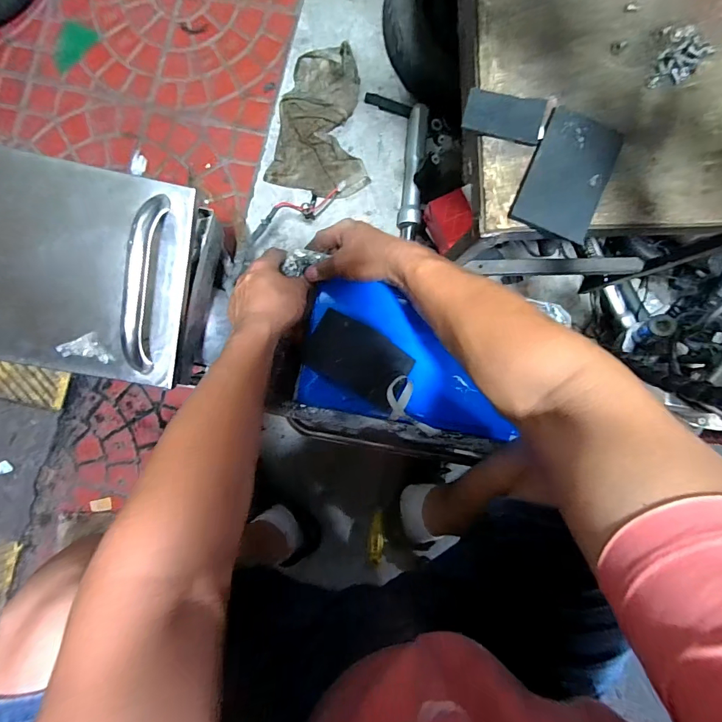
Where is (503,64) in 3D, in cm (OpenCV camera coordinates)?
(15.2, -31.8, 41.4)

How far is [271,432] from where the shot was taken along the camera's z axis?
2.464 feet

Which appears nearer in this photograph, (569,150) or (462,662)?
(462,662)

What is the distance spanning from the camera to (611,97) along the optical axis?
417 mm

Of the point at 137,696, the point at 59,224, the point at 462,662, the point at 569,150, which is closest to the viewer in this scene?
the point at 137,696

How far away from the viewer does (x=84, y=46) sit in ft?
2.554

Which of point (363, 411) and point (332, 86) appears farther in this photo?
point (332, 86)

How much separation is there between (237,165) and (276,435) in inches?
21.15

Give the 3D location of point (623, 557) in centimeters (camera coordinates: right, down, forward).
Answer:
(12.3, 9.2, 18.2)

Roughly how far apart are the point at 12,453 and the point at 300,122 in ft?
2.738

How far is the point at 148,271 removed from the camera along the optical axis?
0.340m

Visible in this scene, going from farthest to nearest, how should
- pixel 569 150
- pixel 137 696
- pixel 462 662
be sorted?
pixel 569 150 > pixel 462 662 > pixel 137 696

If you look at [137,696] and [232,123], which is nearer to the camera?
[137,696]

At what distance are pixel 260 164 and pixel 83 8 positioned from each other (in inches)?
19.14

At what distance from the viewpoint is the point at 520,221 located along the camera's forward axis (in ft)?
1.342

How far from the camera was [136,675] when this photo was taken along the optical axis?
0.182 meters

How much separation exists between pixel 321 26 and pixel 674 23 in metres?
0.621

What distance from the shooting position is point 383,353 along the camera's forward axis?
1.615 ft

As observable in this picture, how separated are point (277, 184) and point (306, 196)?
0.062 m

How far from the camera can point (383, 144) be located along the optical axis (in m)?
0.774

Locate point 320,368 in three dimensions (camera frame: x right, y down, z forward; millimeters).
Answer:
(-52, 10, 498)

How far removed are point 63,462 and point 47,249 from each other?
575 mm

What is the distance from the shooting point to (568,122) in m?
0.402
